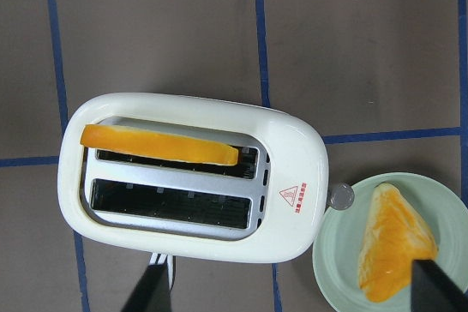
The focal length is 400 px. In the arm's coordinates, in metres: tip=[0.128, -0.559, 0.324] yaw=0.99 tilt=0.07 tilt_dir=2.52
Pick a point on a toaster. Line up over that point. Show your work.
Toaster: at (293, 149)
Spot straight below the gripper: (273, 188)
Error right in the picture ≈ 0.017 m
Error up in the picture ≈ 0.032 m
Picture right, in the arm's axes = (cos(yaw), sin(yaw)) = (cos(0.99), sin(0.99)) = (0.549, 0.836)
Picture up, in the arm's axes = (-sin(yaw), cos(yaw)) = (-0.836, 0.549)
Move = error right × picture right + error up × picture up = 0.017 × (0.549, 0.836) + 0.032 × (-0.836, 0.549) = (-0.017, 0.032) m
New position = tip + move = (0.128, -0.559) + (-0.017, 0.032) = (0.111, -0.527) m
Length of the move = √((-0.017)² + 0.032²) = 0.036 m
Lined up to begin with (within 0.02 m)? 0.036 ≥ 0.02, so no
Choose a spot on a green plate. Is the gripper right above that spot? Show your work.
Green plate: at (325, 263)
Spot straight below the gripper: (273, 188)
Error right in the picture ≈ 0.068 m
Error up in the picture ≈ -0.127 m
Picture right, in the arm's axes = (cos(yaw), sin(yaw)) = (cos(0.99), sin(0.99)) = (0.549, 0.836)
Picture up, in the arm's axes = (-sin(yaw), cos(yaw)) = (-0.836, 0.549)
Move = error right × picture right + error up × picture up = 0.068 × (0.549, 0.836) + (-0.127) × (-0.836, 0.549) = (0.144, -0.013) m
New position = tip + move = (0.128, -0.559) + (0.144, -0.013) = (0.272, -0.572) m
Length of the move = √(0.144² + (-0.013)²) = 0.145 m
Lined up (within 0.02 m)? 0.145 ≥ 0.02, so no
